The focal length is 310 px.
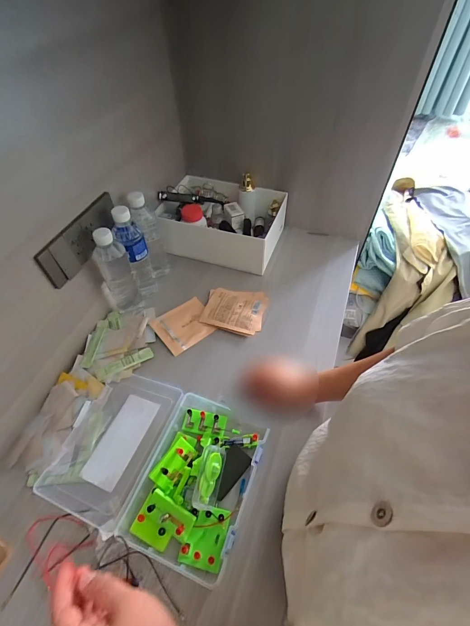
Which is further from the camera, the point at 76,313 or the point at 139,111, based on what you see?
the point at 139,111

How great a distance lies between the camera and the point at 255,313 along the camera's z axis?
0.698m

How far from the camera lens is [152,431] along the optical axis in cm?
54.5

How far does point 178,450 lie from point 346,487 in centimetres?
31.9

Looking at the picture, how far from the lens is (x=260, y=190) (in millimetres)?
806

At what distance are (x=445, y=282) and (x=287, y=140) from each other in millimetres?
612

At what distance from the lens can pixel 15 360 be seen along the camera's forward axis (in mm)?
494

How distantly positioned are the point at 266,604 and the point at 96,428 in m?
0.373

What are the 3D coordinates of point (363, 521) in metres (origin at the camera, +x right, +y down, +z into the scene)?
(0.091, 0.147, 0.221)

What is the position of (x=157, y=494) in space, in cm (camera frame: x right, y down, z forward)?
(-11.5, 27.0, 46.7)

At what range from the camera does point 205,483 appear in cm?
46.7

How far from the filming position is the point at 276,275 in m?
0.784

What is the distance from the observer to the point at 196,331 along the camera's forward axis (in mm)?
679

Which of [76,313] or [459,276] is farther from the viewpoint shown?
[459,276]

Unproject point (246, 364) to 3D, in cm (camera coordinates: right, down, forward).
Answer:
(2.4, 11.0, 67.5)

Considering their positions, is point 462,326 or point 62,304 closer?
point 462,326

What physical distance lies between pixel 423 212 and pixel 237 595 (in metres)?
1.101

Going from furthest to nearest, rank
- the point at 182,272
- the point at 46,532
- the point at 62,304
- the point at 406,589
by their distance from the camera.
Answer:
the point at 182,272 > the point at 62,304 > the point at 46,532 > the point at 406,589

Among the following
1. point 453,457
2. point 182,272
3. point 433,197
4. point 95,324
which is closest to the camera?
point 453,457

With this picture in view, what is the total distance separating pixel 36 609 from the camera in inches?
16.51

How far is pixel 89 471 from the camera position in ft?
1.674

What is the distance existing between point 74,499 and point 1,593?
0.132 m

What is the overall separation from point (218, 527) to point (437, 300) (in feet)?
2.716
